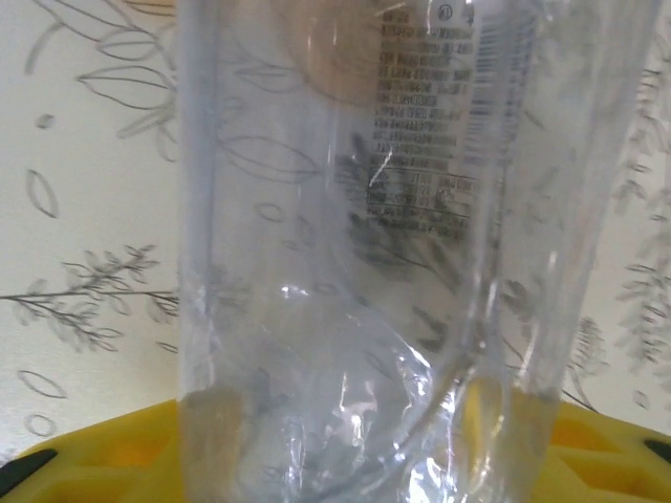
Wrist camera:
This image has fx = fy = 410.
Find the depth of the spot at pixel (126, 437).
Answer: 72 mm, roughly.
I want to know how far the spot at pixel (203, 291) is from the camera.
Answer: About 93 mm.
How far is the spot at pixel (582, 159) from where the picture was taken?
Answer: About 92 mm.
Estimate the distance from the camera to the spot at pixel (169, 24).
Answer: It's about 79 mm away.
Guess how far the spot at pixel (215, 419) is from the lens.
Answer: About 80 mm from the camera.
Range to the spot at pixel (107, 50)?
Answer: Maybe 79 mm.
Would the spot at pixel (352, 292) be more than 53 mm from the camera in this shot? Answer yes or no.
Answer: Yes
